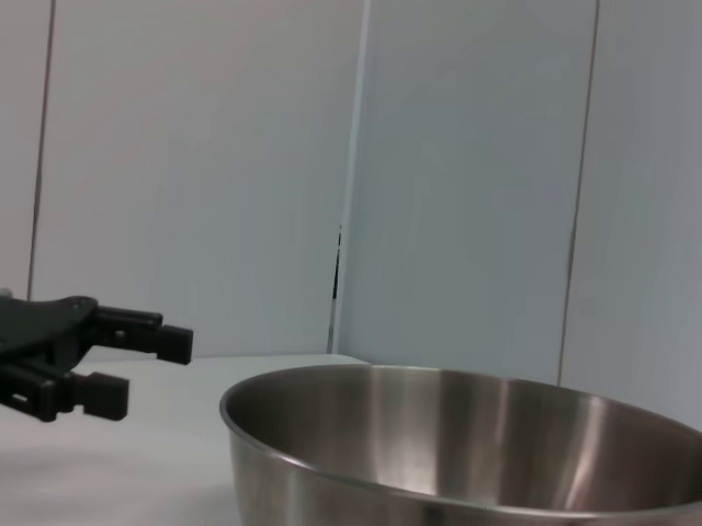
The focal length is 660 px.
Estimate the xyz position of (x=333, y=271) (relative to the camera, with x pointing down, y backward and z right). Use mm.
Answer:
(10, -950, -35)

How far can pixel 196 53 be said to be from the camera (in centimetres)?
81.1

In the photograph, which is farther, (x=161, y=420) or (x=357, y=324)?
(x=357, y=324)

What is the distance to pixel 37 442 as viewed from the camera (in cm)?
50.2

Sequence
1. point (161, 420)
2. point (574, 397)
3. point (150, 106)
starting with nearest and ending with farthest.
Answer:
point (574, 397)
point (161, 420)
point (150, 106)

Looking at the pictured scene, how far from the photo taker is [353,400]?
403 mm

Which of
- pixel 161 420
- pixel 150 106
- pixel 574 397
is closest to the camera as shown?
pixel 574 397

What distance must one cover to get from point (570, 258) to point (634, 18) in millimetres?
242

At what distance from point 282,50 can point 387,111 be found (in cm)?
16.0

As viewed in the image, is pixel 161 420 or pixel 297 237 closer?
pixel 161 420

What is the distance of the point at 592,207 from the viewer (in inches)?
26.63

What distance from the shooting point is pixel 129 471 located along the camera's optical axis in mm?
464

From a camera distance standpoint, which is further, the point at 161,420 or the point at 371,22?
the point at 371,22

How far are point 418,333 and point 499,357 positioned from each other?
0.13 m

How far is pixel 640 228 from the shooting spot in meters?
0.64

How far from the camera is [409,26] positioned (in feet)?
2.89

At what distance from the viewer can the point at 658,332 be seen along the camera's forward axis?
0.62 meters

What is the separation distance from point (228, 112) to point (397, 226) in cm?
26.2

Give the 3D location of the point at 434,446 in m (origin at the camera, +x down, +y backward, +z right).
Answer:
(0.110, -0.401, 0.046)

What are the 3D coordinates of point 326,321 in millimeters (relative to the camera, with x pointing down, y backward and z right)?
(82, -947, -46)

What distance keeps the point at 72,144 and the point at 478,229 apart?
470 mm

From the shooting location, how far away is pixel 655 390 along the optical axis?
61.5cm

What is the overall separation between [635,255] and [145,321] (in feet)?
1.50
